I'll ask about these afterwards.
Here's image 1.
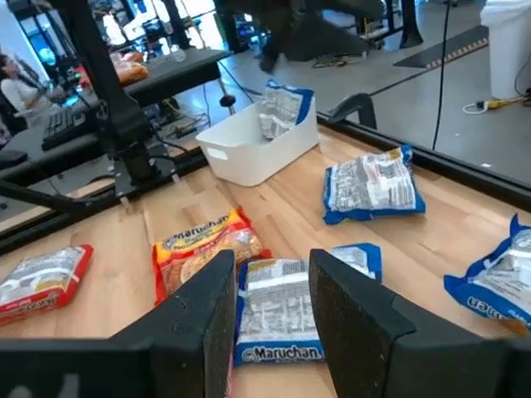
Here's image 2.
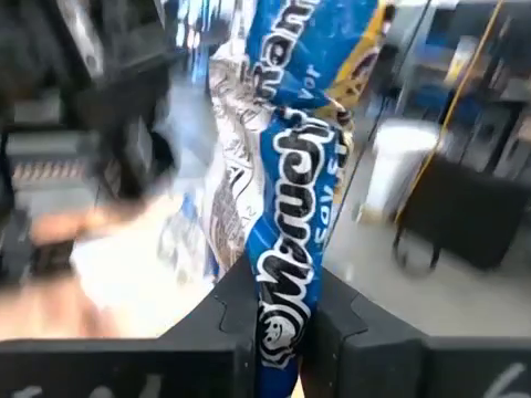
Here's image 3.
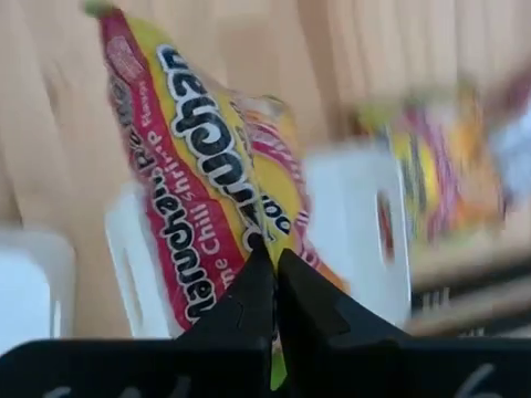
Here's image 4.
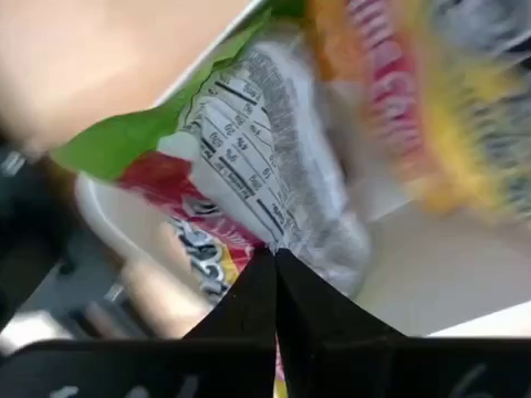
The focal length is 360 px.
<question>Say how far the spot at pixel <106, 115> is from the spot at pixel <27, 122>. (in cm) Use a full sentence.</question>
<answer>The distance of the spot at pixel <106, 115> from the spot at pixel <27, 122> is about 5.1 cm.</answer>
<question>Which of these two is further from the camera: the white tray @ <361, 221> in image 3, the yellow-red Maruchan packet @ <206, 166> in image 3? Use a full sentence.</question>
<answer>Between the white tray @ <361, 221> in image 3 and the yellow-red Maruchan packet @ <206, 166> in image 3, the object deeper in the scene is the white tray.</answer>
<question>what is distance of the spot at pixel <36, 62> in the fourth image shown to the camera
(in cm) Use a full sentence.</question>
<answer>The camera sees the spot at pixel <36, 62> in the fourth image shown at a depth of 17.9 cm.</answer>
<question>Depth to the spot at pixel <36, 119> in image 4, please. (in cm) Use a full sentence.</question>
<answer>The spot at pixel <36, 119> in image 4 has a depth from the camera of 19.7 cm.</answer>
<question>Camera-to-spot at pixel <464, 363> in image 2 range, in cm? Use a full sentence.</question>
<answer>Seen from the camera, the spot at pixel <464, 363> in image 2 lies at a depth of 3.6 cm.</answer>
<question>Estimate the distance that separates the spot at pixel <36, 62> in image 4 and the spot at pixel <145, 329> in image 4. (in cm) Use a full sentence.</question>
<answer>The Euclidean distance from the spot at pixel <36, 62> in image 4 to the spot at pixel <145, 329> in image 4 measures 21.0 cm.</answer>
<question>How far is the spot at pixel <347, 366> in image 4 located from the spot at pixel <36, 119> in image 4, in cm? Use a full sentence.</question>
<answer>The vector from the spot at pixel <347, 366> in image 4 to the spot at pixel <36, 119> in image 4 has a length of 21.7 cm.</answer>
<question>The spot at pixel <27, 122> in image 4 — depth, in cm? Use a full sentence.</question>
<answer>The spot at pixel <27, 122> in image 4 sits 19.8 cm from the camera.</answer>
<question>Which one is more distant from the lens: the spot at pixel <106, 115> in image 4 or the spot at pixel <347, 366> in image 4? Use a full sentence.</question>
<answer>Out of the spot at pixel <106, 115> in image 4 and the spot at pixel <347, 366> in image 4, the one further from the camera is the spot at pixel <106, 115> in image 4.</answer>
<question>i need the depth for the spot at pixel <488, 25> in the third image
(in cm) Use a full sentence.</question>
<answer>The spot at pixel <488, 25> in the third image appears at a camera distance of 33.2 cm.</answer>
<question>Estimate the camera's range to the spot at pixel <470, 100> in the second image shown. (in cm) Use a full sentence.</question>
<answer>In camera coordinates, the spot at pixel <470, 100> in the second image shown has a depth of 253.8 cm.</answer>
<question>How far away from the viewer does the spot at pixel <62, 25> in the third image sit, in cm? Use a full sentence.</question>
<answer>The distance from the camera to the spot at pixel <62, 25> in the third image is 25.4 cm.</answer>
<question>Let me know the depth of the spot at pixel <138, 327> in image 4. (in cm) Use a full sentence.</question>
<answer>The camera is separated from the spot at pixel <138, 327> in image 4 by 28.1 cm.</answer>
